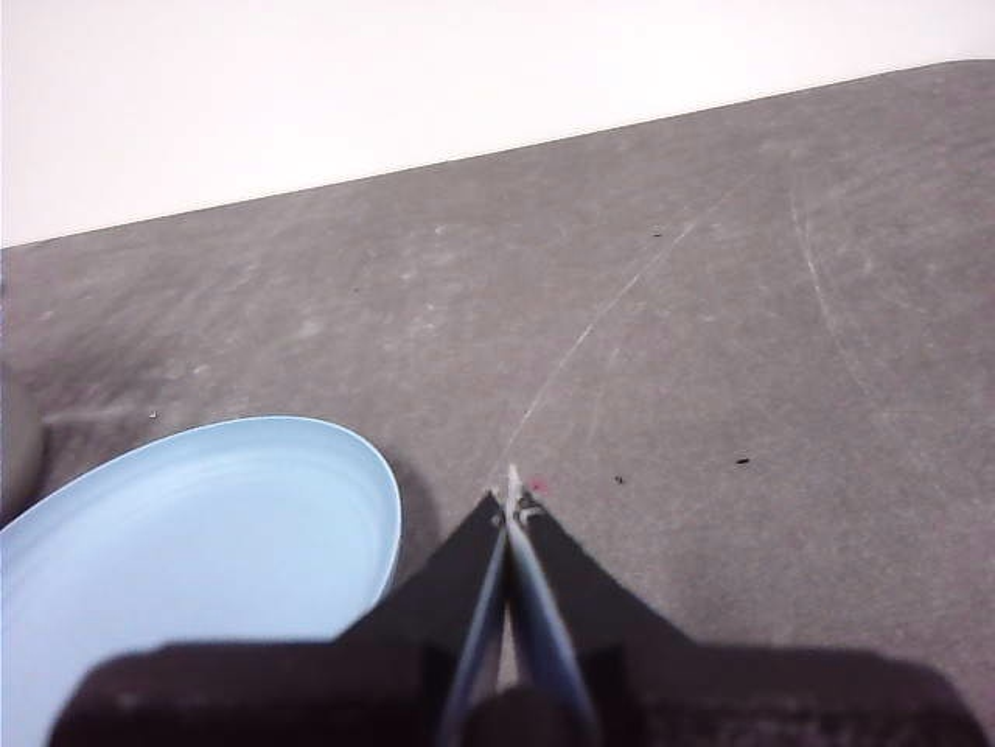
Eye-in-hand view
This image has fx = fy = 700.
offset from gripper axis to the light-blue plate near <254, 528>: 4.6 in left, 4.3 in down
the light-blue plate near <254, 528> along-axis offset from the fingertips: 6.2 in
